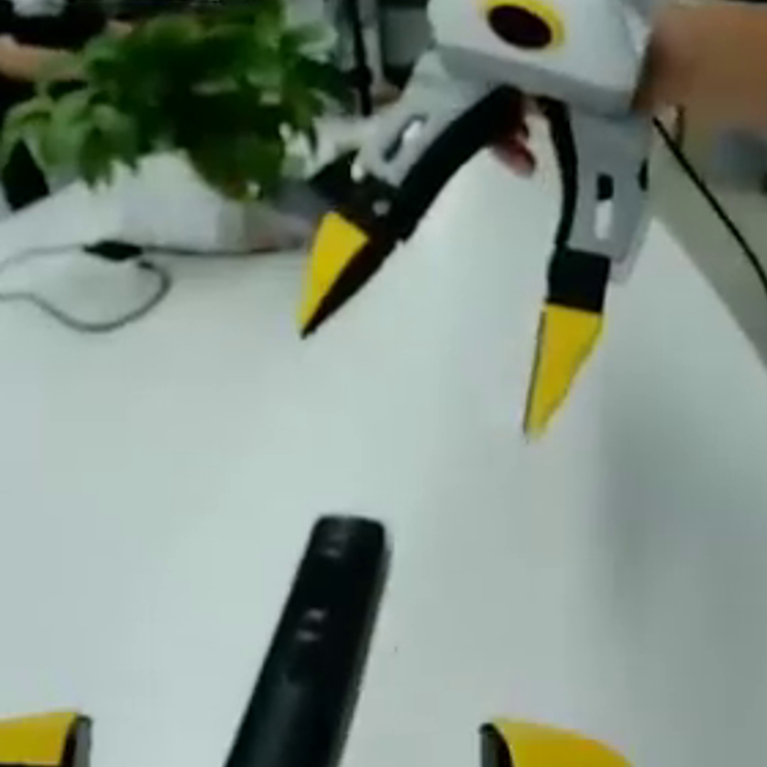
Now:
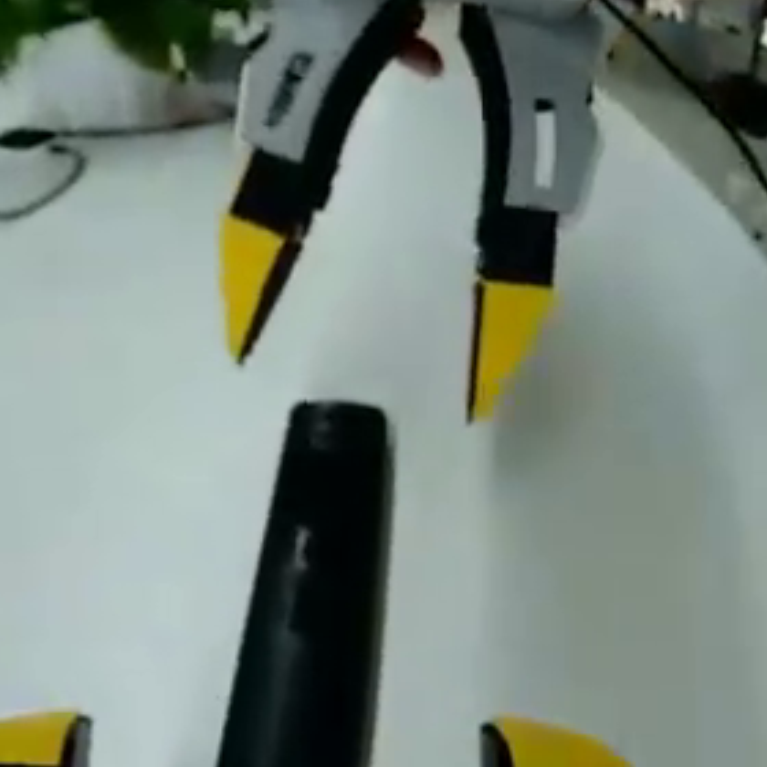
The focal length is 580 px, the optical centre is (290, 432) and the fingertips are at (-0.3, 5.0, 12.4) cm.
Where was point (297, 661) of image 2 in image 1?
[293, 696]
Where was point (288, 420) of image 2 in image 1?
[314, 527]
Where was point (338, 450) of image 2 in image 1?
[345, 550]
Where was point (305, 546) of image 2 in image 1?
[312, 621]
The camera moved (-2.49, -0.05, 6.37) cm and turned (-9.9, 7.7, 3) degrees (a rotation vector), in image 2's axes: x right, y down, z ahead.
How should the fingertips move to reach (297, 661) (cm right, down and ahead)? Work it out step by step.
Same point in image 1: (293, 696)
Lens distortion: too large to triangulate
Depth by eye ~ 15.6 cm
Right of the camera ~ 0.2 cm
Down from the camera ~ 6.5 cm
Offset = (right, down, depth) - fingertips = (0.2, 6.5, 15.6) - (-0.3, 5.0, 12.4) = (0.5, 1.5, 3.2) cm
Between the fingers? no
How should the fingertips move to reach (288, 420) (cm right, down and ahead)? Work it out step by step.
Same point in image 1: (314, 527)
Lens distortion: small
Without the rotation = (314, 527) rotated by (9.9, -7.7, -3) degrees = (238, 427)
Disparity in x = 238 - 288 = -50 px
Pixels from centre = 238 - 290 = -52 px
Depth = (focal length * move right - pixels from centre * move ahead) / disparity = (580 * (-2.49) - (-52) * 6.37) / (-50) = (-1444.2 - (-331.24)) / (-50) = -1112.96 / (-50) = 22.3 cm
Right of the camera = (x - centre x) * depth / focal length = (288 - 290) * 22.3 / 580 = -0.1 cm
Down from the camera = (y - centre y) * depth / focal length = (420 - 432) * 22.3 / 580 = -0.5 cm
Offset = (right, down, depth) - fingertips = (-0.1, -0.5, 22.3) - (-0.3, 5.0, 12.4) = (0.2, -5.5, 9.9) cm
Between the fingers? no
